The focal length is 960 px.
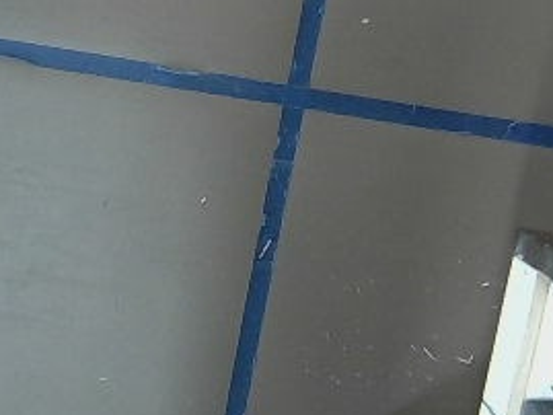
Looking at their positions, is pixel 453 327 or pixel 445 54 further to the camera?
pixel 453 327

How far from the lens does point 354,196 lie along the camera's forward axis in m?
0.447

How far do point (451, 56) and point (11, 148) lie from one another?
202 mm

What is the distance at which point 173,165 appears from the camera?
1.435ft

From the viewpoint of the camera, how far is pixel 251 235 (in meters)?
0.448

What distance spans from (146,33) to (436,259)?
0.169m

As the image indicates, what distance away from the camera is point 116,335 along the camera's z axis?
455mm

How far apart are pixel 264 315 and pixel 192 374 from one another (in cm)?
4.6

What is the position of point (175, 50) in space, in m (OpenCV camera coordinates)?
(-0.045, -0.070, 0.425)

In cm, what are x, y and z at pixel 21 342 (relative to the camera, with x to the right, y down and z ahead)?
(-12.2, 6.5, 45.2)

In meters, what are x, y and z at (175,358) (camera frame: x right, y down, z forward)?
(-0.048, 0.072, 0.460)

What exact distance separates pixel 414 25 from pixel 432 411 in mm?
184

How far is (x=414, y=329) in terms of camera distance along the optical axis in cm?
46.5

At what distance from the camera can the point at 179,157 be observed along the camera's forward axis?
1.433 feet

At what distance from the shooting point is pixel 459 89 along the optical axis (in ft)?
1.442

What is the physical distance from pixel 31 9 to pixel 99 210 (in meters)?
0.097

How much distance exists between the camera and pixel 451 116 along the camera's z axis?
0.442 metres

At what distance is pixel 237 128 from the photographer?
43.6 centimetres

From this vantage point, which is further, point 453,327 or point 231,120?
point 453,327

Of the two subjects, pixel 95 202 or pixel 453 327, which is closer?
pixel 95 202

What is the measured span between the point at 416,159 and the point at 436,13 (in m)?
0.065
